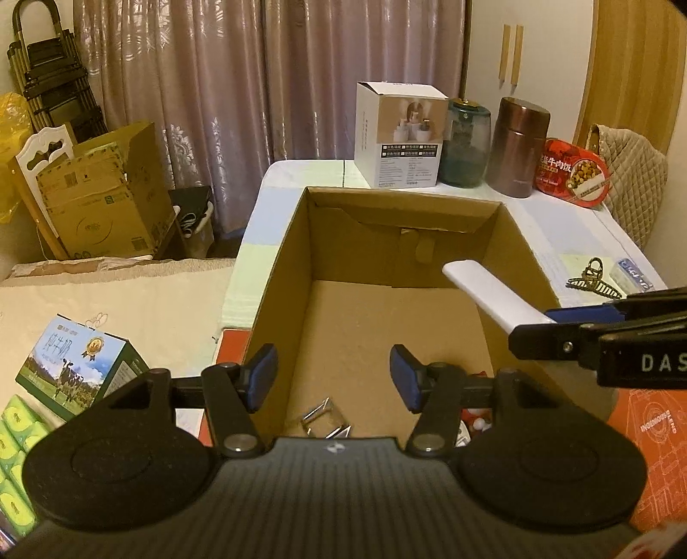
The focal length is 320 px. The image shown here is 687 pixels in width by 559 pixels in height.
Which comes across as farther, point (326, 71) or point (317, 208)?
point (326, 71)

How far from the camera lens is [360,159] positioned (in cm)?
60.6

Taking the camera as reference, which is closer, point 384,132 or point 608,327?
point 608,327

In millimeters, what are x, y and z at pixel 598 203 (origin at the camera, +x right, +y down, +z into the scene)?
(607, -158, 544)

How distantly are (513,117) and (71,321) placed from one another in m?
0.999

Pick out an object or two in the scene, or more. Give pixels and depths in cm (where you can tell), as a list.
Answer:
- cardboard box [275, 275]: 22.9 cm
- clear binder clip [324, 419]

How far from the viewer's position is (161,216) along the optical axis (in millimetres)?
1022

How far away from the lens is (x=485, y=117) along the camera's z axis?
512mm

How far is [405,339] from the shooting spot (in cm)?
33.5

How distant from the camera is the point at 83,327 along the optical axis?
0.506 meters

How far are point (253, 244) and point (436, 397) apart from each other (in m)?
0.412

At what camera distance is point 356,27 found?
1.070m

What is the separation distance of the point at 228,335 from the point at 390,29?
137.1 cm

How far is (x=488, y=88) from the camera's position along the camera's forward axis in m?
1.001

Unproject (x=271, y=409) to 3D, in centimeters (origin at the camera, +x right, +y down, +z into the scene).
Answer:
(-4.9, 10.4, 22.5)

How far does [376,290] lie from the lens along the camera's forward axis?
0.387 meters

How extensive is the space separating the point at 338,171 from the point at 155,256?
28.15 inches
